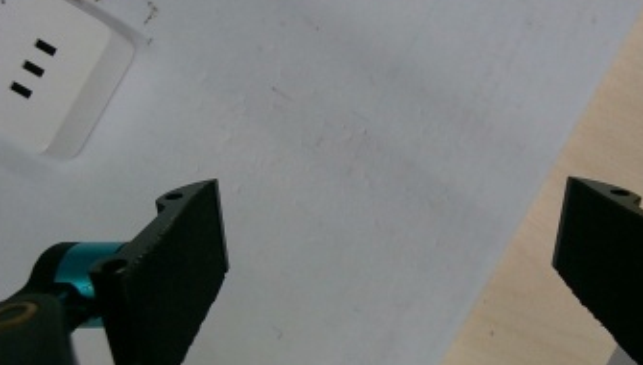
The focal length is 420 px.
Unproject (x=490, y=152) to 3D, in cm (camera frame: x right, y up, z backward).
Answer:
(11.2, 2.0, -27.0)

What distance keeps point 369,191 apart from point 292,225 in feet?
0.180

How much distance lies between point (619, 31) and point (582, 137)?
0.074m

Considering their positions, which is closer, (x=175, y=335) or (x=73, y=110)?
(x=175, y=335)

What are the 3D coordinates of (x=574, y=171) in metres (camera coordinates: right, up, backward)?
(0.174, 0.007, -0.274)

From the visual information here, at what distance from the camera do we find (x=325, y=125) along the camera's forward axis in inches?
10.78

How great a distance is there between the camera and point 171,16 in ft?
0.914

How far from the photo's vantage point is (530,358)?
0.278 m

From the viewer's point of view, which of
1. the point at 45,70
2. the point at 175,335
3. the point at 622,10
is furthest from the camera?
the point at 622,10

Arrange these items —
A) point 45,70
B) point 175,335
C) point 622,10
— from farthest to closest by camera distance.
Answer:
point 622,10, point 45,70, point 175,335

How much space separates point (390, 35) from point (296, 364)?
22.4 cm

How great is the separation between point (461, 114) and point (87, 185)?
247 mm

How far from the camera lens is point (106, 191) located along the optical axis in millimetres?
277

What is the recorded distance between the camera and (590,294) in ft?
0.292

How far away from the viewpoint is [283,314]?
0.890ft

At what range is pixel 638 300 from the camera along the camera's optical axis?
0.247ft

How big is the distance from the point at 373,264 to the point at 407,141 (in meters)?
0.084

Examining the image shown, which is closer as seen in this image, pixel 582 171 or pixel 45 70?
pixel 45 70

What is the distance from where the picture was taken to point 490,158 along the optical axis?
270 mm

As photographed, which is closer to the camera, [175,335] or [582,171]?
[175,335]

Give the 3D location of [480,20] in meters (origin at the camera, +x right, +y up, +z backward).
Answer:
(0.106, 0.107, -0.273)

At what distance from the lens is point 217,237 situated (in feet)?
0.337

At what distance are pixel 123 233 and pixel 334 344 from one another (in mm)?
155
